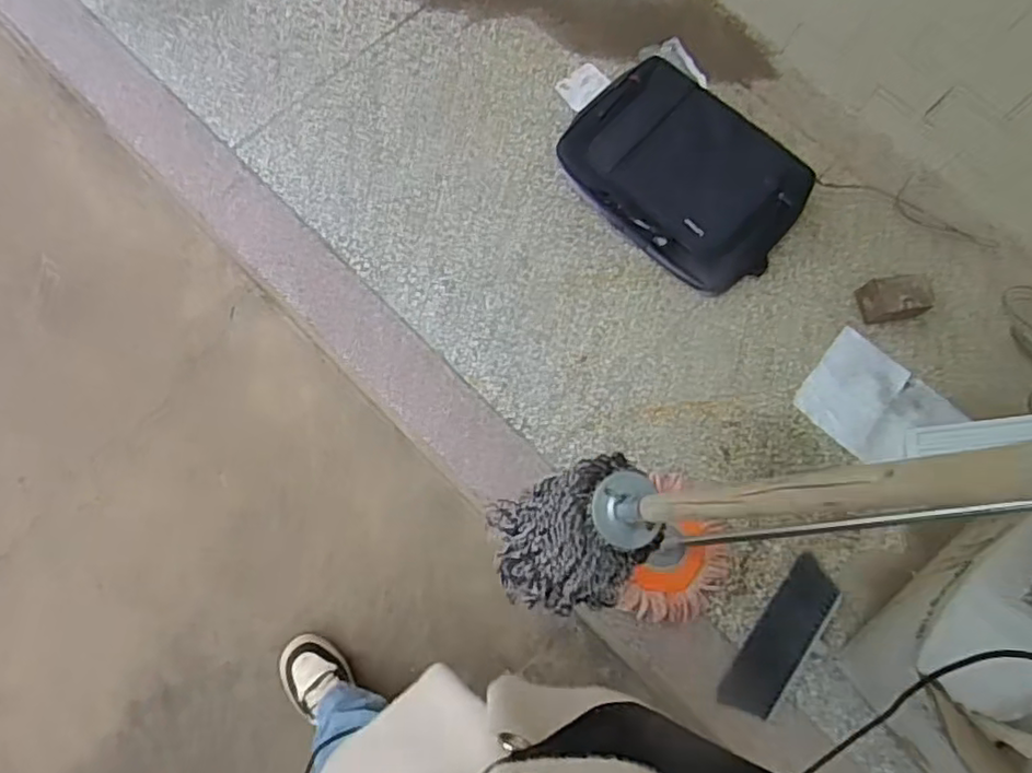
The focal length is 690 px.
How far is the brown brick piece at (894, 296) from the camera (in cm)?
127.1
